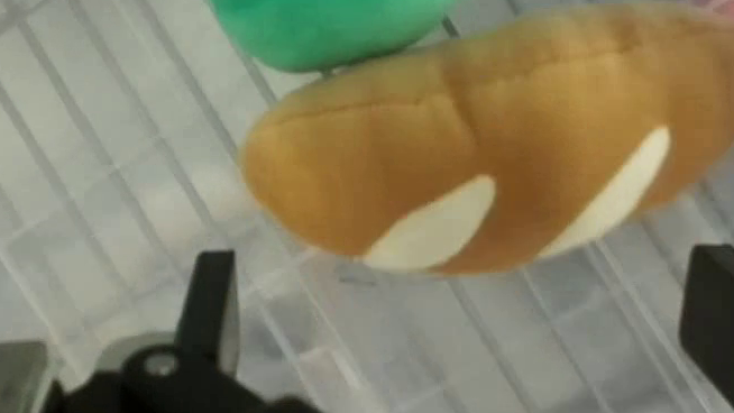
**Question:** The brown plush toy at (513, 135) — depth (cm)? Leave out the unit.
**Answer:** 19.9

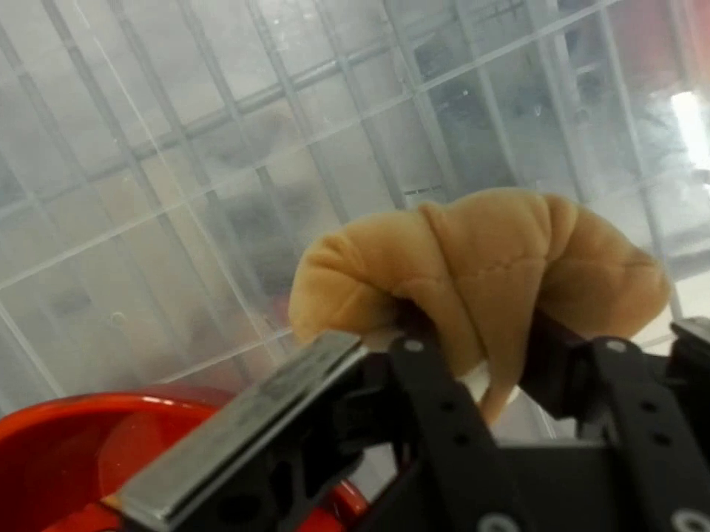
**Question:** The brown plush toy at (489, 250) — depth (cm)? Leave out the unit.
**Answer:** 14.2

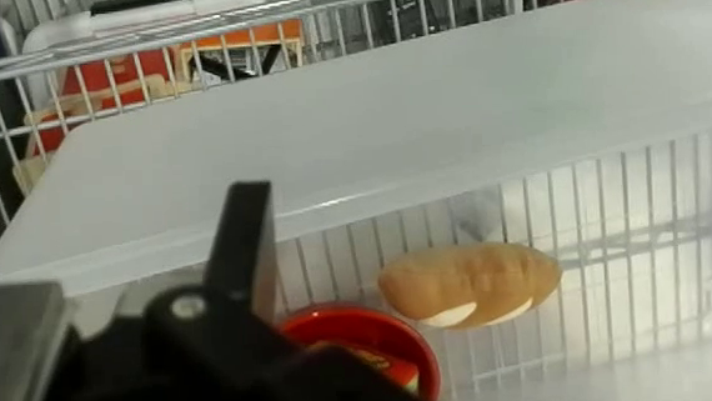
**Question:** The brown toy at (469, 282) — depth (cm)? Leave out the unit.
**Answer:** 70.9

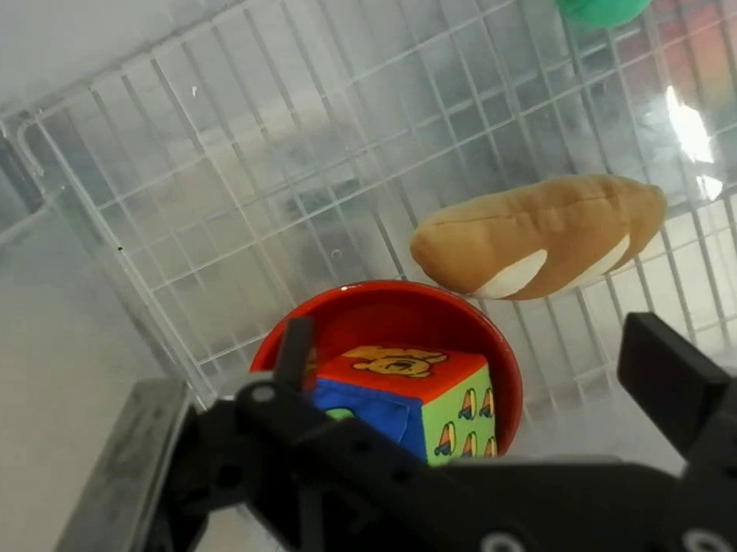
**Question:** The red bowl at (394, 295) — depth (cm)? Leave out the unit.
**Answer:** 32.9

